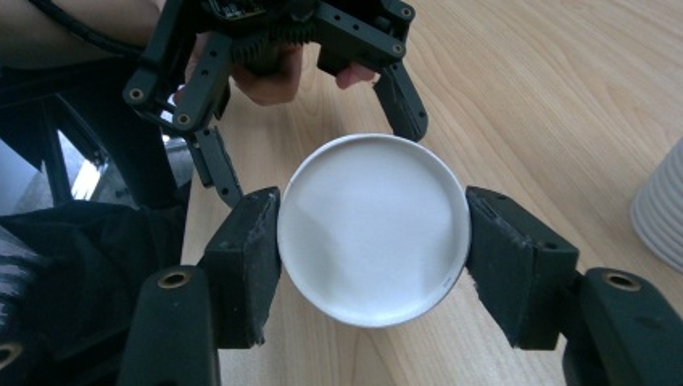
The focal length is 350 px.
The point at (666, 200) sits 17.1 cm from the camera.
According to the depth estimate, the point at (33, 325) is 22.7 cm from the camera.
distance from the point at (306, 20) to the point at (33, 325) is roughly 25.8 cm
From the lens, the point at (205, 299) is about 6.1 cm away.
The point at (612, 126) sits 24.7 cm from the camera.
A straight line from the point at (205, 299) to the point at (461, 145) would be 22.8 cm long.
